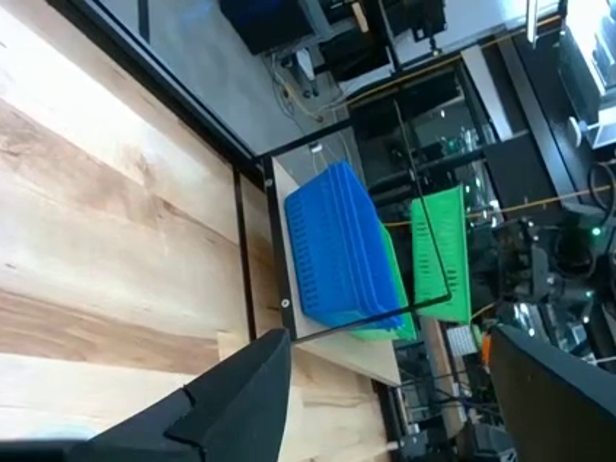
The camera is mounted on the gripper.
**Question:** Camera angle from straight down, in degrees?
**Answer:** 74

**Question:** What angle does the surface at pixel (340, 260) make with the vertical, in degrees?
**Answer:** 12

